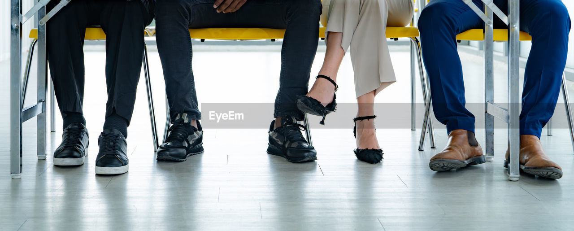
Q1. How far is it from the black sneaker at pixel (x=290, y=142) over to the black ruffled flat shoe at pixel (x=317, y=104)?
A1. 0.18 m.

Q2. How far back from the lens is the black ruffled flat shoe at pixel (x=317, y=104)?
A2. 2.95 m.

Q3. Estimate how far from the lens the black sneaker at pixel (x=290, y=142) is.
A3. 3.00 m.

